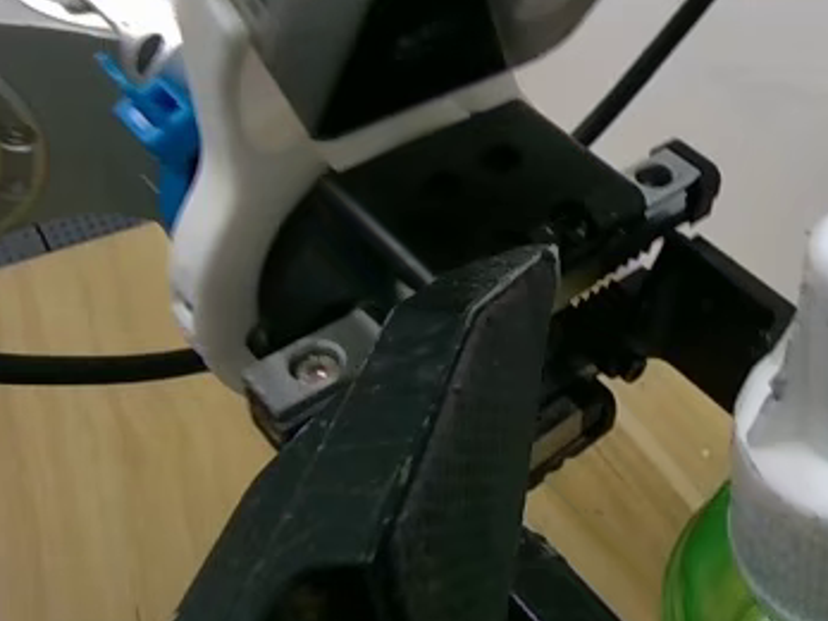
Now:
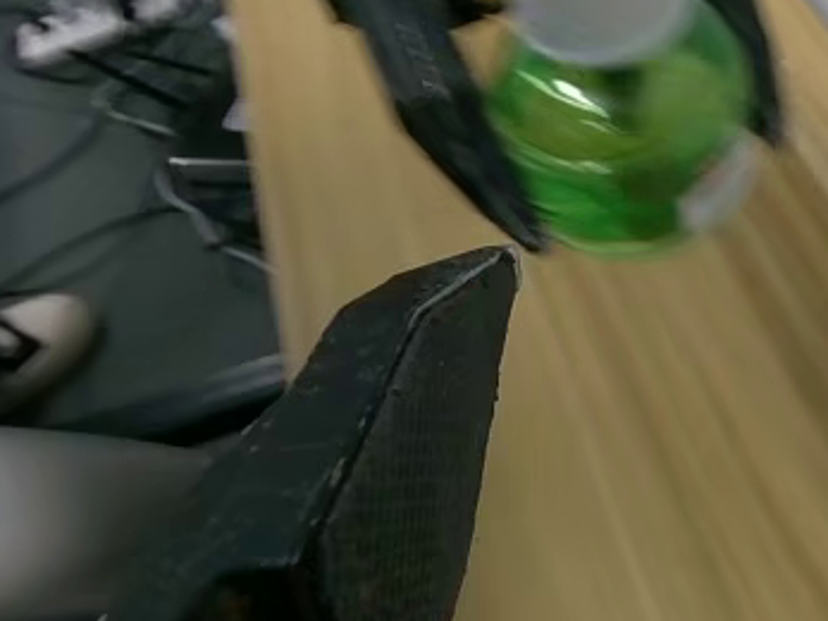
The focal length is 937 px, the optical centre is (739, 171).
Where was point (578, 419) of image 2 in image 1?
out of view
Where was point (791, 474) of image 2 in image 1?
out of view
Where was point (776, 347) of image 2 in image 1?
out of view
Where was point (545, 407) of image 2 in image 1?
out of view
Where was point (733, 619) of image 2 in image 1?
out of view
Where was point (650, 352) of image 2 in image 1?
out of view
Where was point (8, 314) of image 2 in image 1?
out of view
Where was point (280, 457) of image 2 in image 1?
on the gripper
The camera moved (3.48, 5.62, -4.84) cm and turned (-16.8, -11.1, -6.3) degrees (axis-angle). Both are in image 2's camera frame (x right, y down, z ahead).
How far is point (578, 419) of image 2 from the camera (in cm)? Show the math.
Same point in image 1: out of view, so can't triangulate
Depth by eye: about 34.9 cm
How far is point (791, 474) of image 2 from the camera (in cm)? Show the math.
Same point in image 1: out of view, so can't triangulate
Depth by eye: about 33.8 cm
